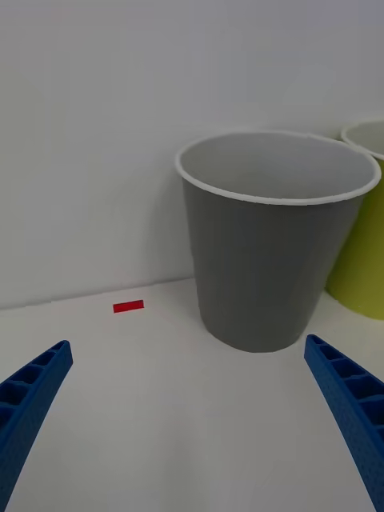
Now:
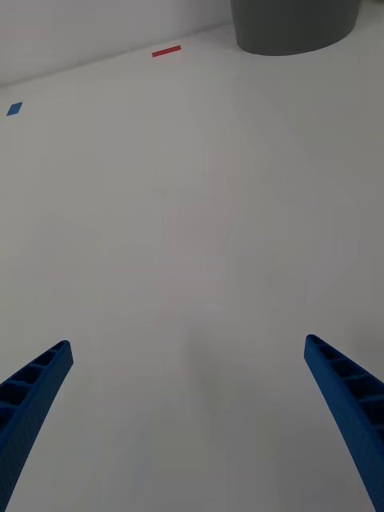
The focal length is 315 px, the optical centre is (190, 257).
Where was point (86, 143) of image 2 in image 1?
[27, 484]
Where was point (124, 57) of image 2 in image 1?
[82, 302]
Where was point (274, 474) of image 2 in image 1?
out of view
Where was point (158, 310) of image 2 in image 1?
out of view
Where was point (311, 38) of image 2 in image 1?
[272, 343]
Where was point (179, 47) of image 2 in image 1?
[142, 303]
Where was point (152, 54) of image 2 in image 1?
[112, 307]
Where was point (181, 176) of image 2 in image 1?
out of view
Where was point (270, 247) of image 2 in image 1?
out of view
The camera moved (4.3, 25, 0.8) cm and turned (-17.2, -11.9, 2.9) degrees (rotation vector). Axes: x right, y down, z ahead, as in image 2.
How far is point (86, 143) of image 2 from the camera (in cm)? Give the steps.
Match in image 1: (27, 484)
Lens distortion: small
Corrected for the turn = (27, 484) rotated by (17.2, 11.9, -2.9) degrees = (126, 357)
Shift in y = 357 - 143 = 214 px
Pixels from centre = 357 - 257 = 100 px
Depth = (focal length * move down - pixels from centre * move ahead) / shift = (315 * 25 - 100 * 0.8) / 214 = (7875 - 80) / 214 = 7795 / 214 = 36.4 cm
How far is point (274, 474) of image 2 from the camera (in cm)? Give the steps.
Match in image 1: out of view, so can't triangulate
Depth by eye: about 14.0 cm
